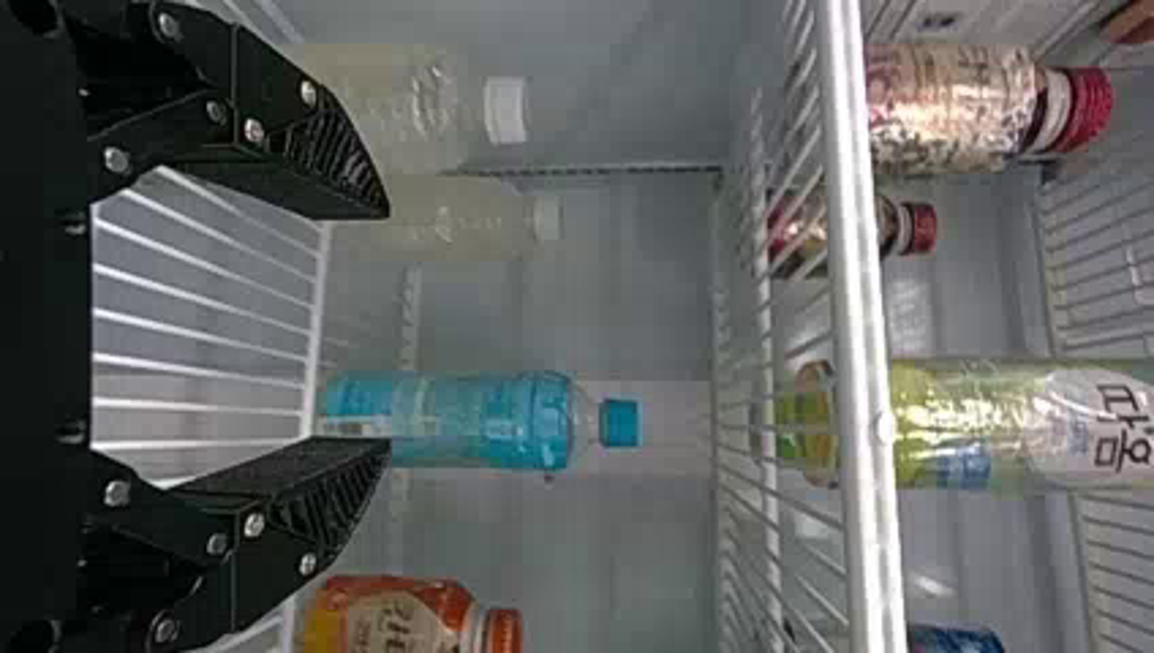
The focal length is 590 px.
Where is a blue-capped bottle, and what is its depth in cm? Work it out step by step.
Location: (477, 420)
Endpoints: (319, 423), (638, 423)
Size in the image = 638 - 319 = 319 px
Actual size: about 19.9 cm
Depth = focal length * actual size / size in the image = 590 * 19.9 / 319 = 36.8 cm
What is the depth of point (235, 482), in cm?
13.6
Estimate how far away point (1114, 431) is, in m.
0.224
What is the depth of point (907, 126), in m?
0.252
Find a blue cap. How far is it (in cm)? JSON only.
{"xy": [619, 409], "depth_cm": 37.2}
